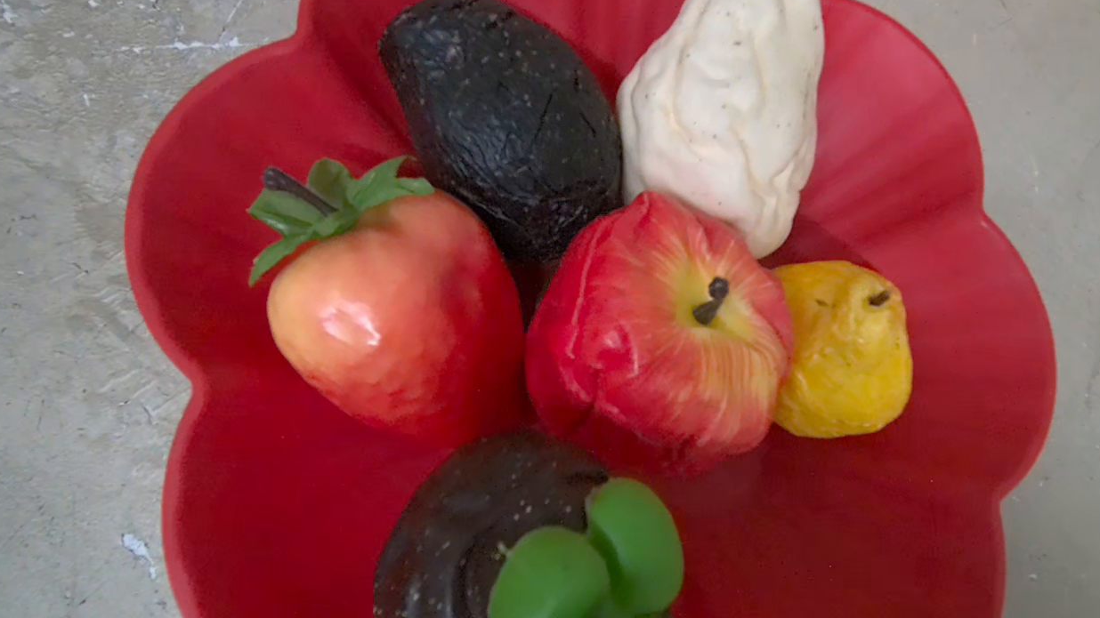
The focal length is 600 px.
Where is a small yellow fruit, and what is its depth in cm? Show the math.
Location: (847, 348)
Opposite edges: (843, 260), (843, 437)
Size in pixels = 437 − 260 = 177 px
Real size ≈ 5.1 cm
Depth = focal length × real size / size in pixels = 600 × 5.1 / 177 = 17.3 cm
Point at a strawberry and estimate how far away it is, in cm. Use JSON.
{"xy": [390, 309], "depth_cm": 13.4}
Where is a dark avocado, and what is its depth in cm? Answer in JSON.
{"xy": [501, 116], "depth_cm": 15.8}
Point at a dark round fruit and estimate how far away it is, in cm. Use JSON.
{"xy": [445, 579], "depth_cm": 10.8}
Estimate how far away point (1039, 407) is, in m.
0.19
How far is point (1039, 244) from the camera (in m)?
0.27
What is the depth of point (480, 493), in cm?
11.4
